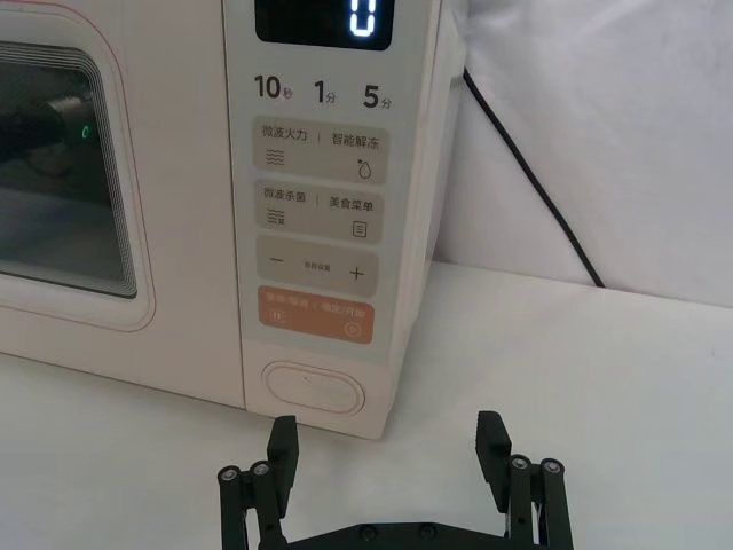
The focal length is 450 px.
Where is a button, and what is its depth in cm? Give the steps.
Pixel: (296, 384)
Edge pixels: (262, 376), (363, 399)
Size in pixels = √((363 - 262)² + (399 - 376)²) = 104 px
Actual size ≈ 5.5 cm
Distance from the camera = focal length × actual size / size in pixels = 450 × 5.5 / 104 = 23.8 cm
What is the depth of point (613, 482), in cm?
24.8
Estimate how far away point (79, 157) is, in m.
0.21
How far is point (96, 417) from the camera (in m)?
0.26
